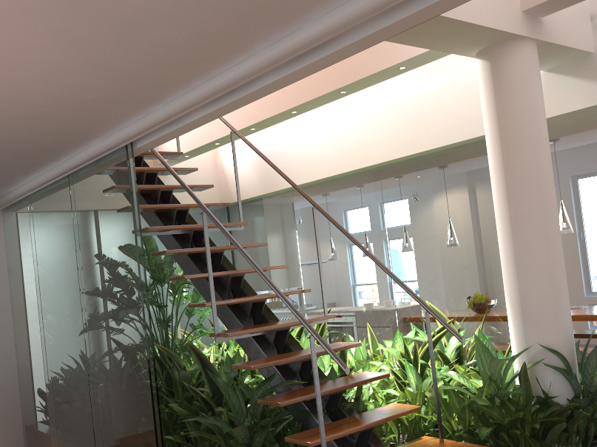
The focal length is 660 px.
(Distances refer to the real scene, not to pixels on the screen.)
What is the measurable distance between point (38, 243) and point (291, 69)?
10.3ft

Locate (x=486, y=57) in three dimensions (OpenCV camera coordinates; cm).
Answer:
(103, -91, 362)

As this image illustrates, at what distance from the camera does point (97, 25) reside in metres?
2.16

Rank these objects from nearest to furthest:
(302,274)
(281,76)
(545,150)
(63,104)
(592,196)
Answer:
(281,76) < (63,104) < (545,150) < (302,274) < (592,196)

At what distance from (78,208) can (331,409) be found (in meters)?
2.14

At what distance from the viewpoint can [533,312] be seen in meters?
3.47

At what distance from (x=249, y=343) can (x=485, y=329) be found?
6.54 ft

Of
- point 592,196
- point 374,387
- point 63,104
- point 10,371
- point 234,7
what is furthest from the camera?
point 592,196

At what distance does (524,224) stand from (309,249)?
10.1 ft

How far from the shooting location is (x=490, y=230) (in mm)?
4774

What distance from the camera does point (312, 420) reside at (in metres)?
3.33

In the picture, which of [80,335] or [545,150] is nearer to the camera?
[545,150]

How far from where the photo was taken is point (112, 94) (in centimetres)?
294

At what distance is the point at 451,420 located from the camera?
344 centimetres

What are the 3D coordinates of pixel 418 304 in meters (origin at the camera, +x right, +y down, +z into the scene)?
(0.97, 0.66, 5.32)

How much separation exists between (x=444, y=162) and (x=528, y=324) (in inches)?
73.8

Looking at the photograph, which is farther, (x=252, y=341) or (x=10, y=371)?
(x=10, y=371)

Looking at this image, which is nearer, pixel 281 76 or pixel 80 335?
pixel 281 76

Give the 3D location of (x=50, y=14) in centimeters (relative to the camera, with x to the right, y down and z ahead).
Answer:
(-76, -64, 203)

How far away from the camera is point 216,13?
7.13ft

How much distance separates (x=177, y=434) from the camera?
4.06 m

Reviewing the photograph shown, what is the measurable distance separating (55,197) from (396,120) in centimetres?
264

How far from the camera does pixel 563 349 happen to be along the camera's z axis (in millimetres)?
3444
